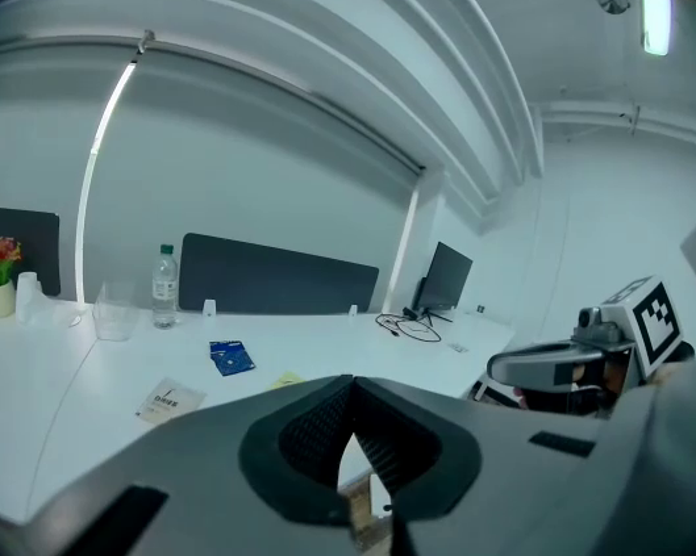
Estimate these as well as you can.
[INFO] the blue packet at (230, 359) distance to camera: 40.1 cm
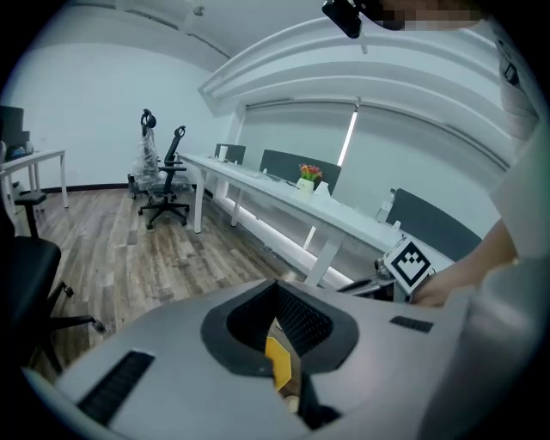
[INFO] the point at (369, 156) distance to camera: 93.3 cm
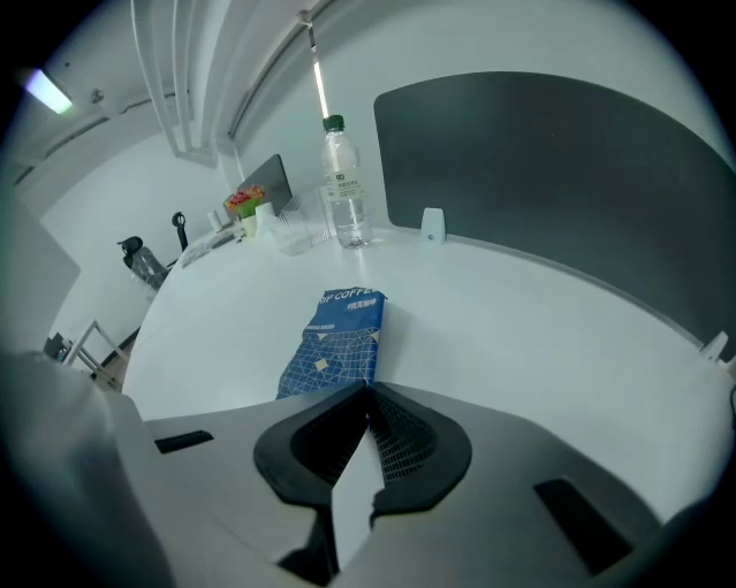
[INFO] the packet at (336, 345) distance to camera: 13.6 cm
